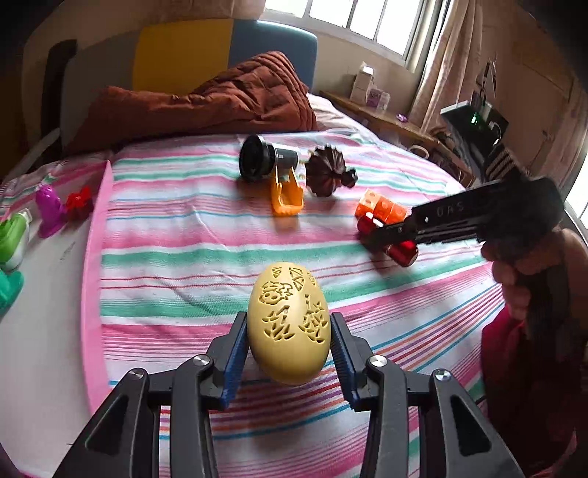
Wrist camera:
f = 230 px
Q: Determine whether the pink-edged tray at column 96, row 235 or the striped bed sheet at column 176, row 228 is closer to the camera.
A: the pink-edged tray
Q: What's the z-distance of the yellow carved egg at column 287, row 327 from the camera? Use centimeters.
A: 9.5 cm
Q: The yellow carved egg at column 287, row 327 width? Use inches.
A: 1.6 in
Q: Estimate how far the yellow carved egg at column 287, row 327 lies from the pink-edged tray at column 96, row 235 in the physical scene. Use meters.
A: 0.159 m
